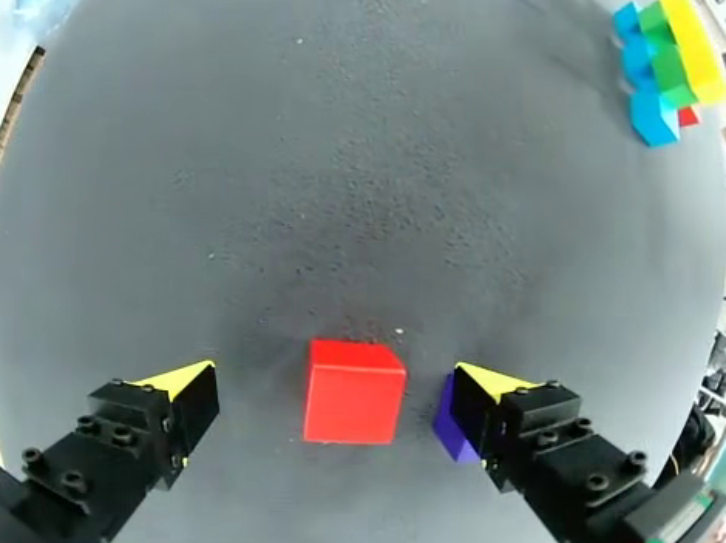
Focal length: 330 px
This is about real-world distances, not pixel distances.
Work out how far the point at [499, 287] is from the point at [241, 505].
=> 0.165 m
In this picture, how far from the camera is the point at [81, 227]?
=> 0.102 m
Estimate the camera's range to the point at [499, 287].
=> 0.138 m
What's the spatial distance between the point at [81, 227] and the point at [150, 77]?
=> 0.074 m
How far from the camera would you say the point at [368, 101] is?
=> 0.120 m
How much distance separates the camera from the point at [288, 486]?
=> 0.129 m
